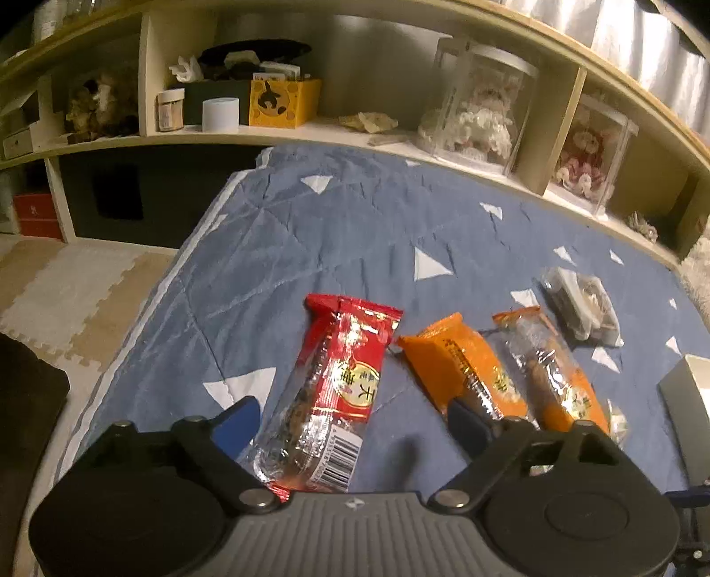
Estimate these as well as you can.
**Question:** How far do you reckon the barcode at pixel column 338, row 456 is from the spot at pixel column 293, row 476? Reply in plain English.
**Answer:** Somewhere around 2.1 cm.

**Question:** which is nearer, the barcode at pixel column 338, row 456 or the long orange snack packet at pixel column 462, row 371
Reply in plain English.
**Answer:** The nearer one is the barcode.

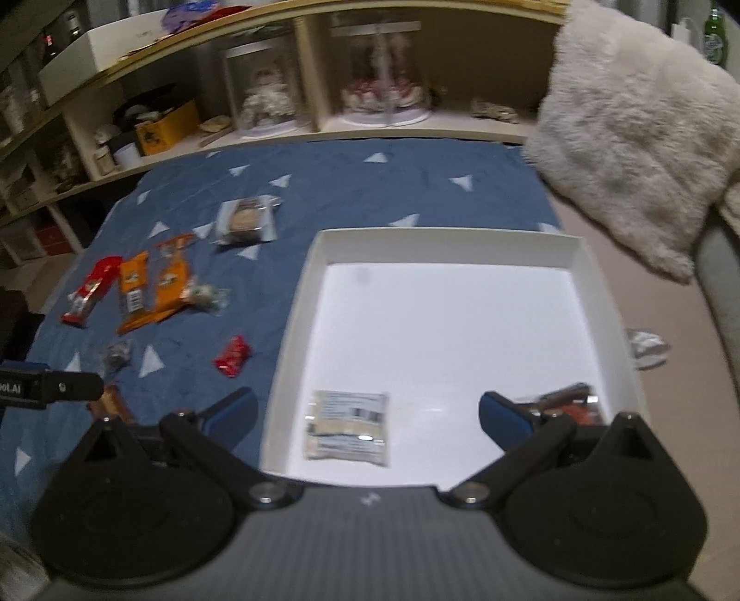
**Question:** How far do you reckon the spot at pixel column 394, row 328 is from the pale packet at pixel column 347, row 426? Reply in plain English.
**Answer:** Somewhere around 11.9 cm.

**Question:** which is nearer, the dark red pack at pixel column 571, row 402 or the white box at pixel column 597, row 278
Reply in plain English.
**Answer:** The nearer one is the dark red pack.

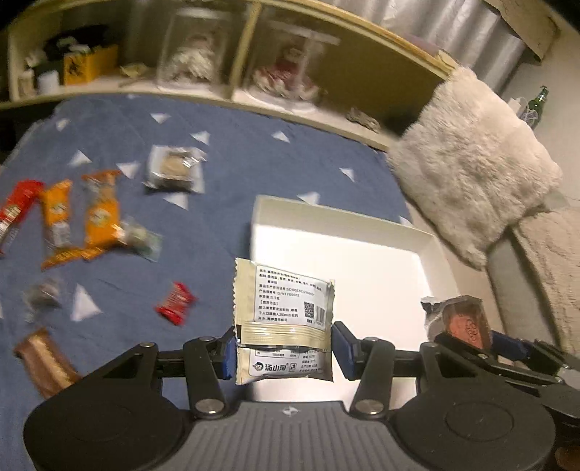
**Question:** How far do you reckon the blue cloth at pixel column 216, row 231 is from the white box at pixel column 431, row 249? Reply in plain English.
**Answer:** Somewhere around 36.7 cm.

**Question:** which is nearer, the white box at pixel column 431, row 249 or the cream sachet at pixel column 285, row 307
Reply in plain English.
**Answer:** The nearer one is the cream sachet.

